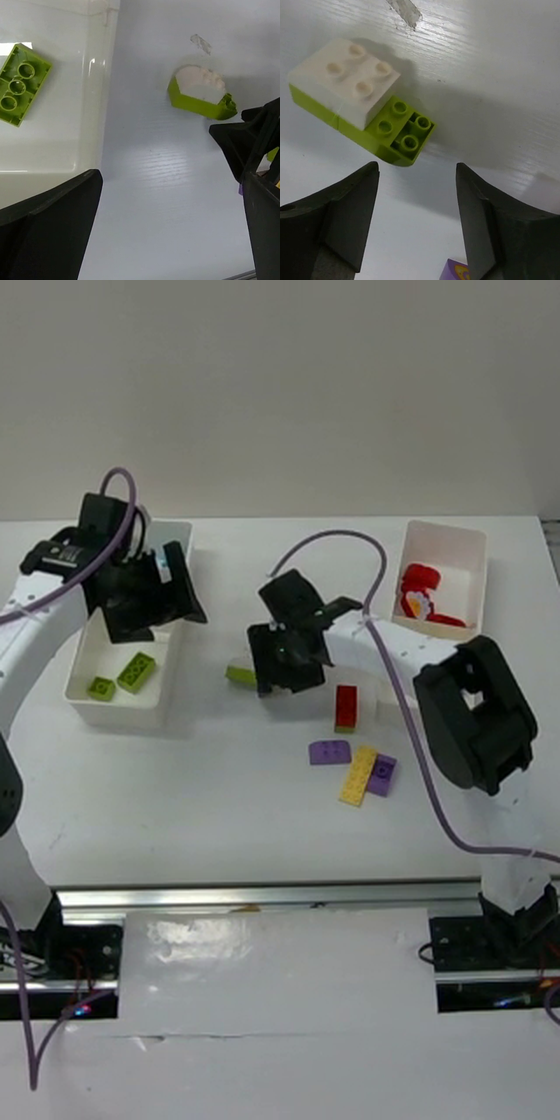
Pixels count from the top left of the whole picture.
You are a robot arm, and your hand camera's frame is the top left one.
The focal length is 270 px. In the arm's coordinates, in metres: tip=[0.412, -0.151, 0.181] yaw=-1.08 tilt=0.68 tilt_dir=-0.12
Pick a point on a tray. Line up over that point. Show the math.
Tray: at (49, 151)
Where the gripper would land: (110, 115)
Offset right in the image ~ -0.066 m
Offset up in the image ~ -0.033 m
Image right, in the arm's axes = (cos(yaw), sin(yaw)) = (cos(-1.08), sin(-1.08)) = (0.471, -0.882)
Image up, in the arm's axes = (-sin(yaw), cos(yaw)) = (0.882, 0.471)
Move = offset right * image right + offset up * image up = -0.066 * (0.471, -0.882) + (-0.033) * (0.882, 0.471) = (-0.060, 0.043) m
Goal = tip + move = (0.412, -0.151) + (-0.060, 0.043) = (0.352, -0.108) m
Length of the move = sqrt((-0.060)**2 + 0.043**2) = 0.074 m
Lined up already (within 0.02 m)? 0.074 >= 0.02, so no
